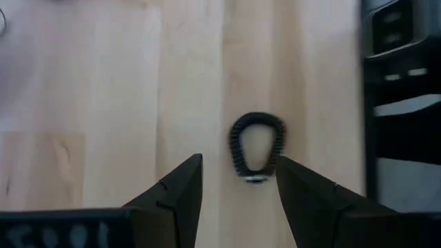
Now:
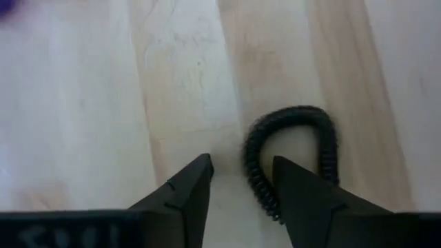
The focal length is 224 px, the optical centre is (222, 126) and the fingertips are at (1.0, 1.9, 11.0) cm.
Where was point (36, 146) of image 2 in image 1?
[67, 103]
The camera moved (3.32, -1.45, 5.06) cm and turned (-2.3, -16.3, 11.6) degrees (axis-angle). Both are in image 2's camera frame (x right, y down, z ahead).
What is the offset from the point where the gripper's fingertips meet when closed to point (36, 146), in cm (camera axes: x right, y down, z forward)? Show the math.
Match in image 1: (67, 103)
Lens distortion: small
Without the rotation = (67, 103) rotated by (2.3, 16.3, -11.6) degrees = (145, 119)
Parallax in x = 145 − 36 = 109 px
Pixels from centre = 145 − 222 = -77 px
Depth = (focal length × move right − pixels from centre × move ahead) / parallax = (224 × 3.32 − (-77) × 5.06) / 109 = (743.68 − (-389.62)) / 109 = 1133.3 / 109 = 10.4 cm
Right of the camera = (x − centre x) × depth / focal length = (36 − 222) × 10.4 / 224 = -8.6 cm
Down from the camera = (y − centre y) × depth / focal length = (146 − 126) × 10.4 / 224 = 0.9 cm
From the fingertips = (right, down, depth) − fingertips = (-8.6, 0.9, 10.4) − (1.0, 1.9, 11.0) = (-9.6, -1.0, -0.6) cm
Is that point where the fingertips would close? no
